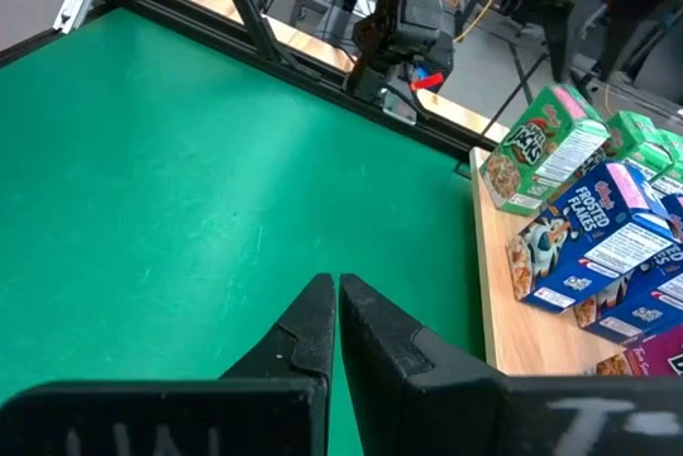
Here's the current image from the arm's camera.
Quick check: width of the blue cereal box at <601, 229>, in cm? 8 centimeters
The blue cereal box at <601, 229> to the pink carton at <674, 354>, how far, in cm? 9 centimeters
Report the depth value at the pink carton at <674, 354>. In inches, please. 11 inches
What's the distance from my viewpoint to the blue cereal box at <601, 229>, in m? 0.31 meters
